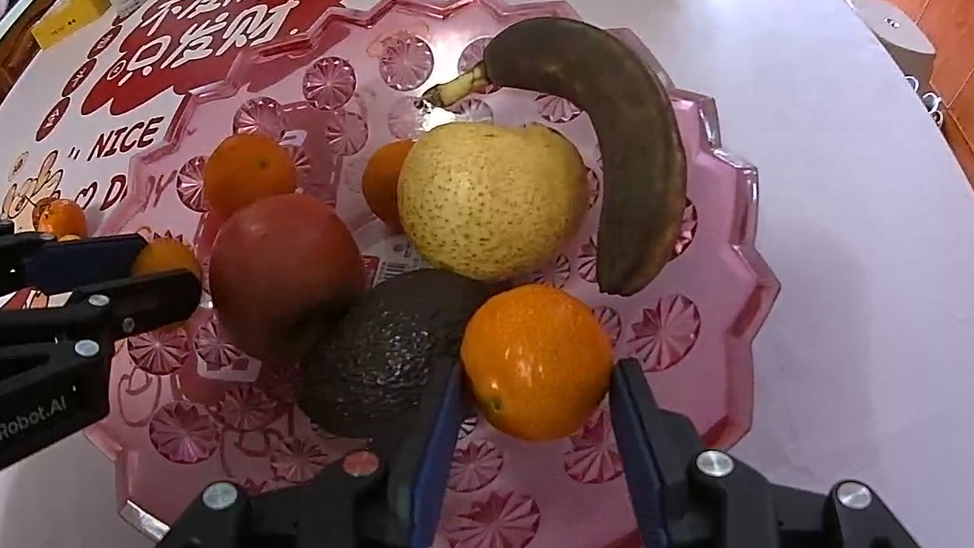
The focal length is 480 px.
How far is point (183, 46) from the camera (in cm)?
34.1
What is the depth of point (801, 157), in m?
0.257
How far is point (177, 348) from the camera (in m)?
0.197
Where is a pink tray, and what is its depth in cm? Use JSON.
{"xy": [535, 520], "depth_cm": 12.4}
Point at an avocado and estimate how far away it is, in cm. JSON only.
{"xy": [365, 374], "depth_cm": 14.4}
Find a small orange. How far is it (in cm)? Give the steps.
Pixel: (535, 352)
Edge pixels: (509, 290), (567, 435)
Span in pixels = sqrt((567 - 509)^2 + (435 - 290)^2) = 156 px
Actual span: about 3.9 cm
Distance = focal length * actual span / span in pixels = 480 * 3.9 / 156 = 12.0 cm
